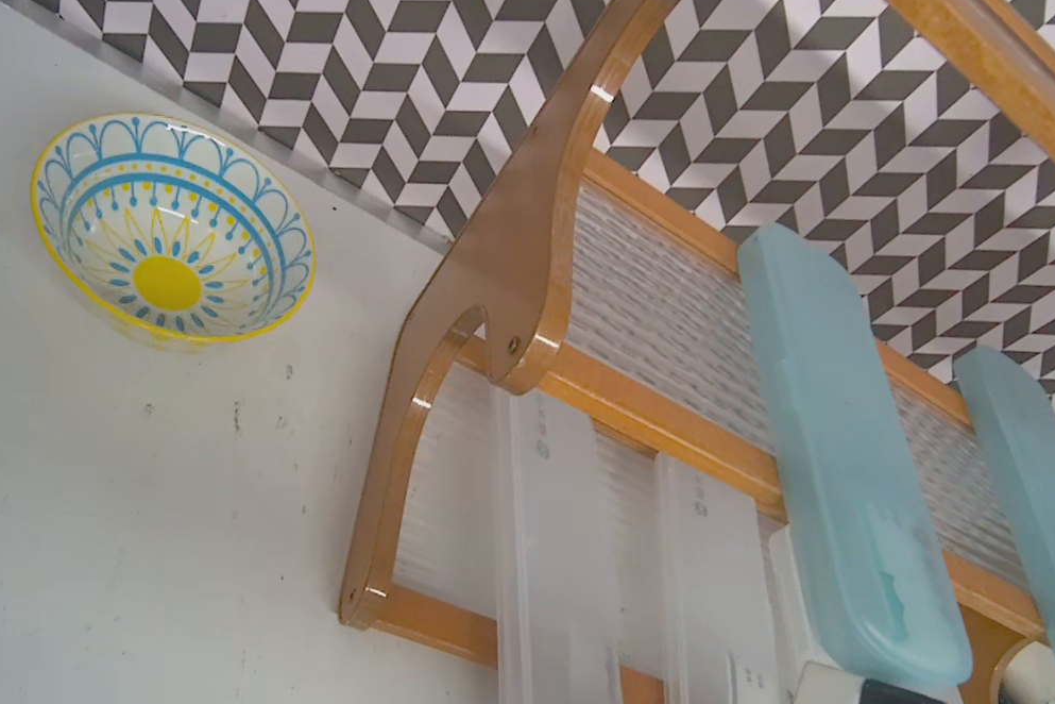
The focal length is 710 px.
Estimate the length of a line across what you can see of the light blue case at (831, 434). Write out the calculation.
Physical span ≈ 21.2 cm
Edges: (769, 225), (906, 687)
Span in the image = √((906 - 769)² + (687 - 225)²) = 482 px
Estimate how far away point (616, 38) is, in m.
0.28
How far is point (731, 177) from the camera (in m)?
0.47
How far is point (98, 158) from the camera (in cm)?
35.2
